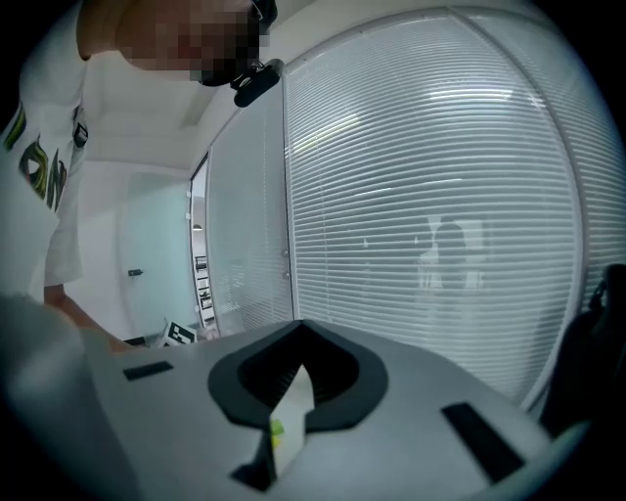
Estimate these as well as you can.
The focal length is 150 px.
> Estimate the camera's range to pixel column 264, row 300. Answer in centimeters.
Roughly 77.3 cm.
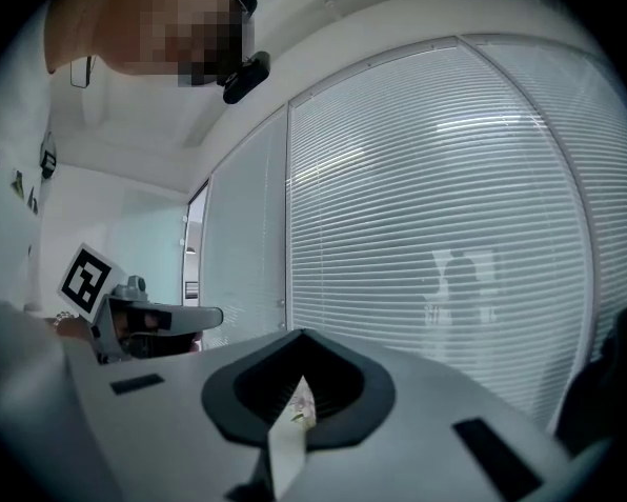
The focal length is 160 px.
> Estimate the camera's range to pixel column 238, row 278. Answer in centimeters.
Roughly 88.3 cm.
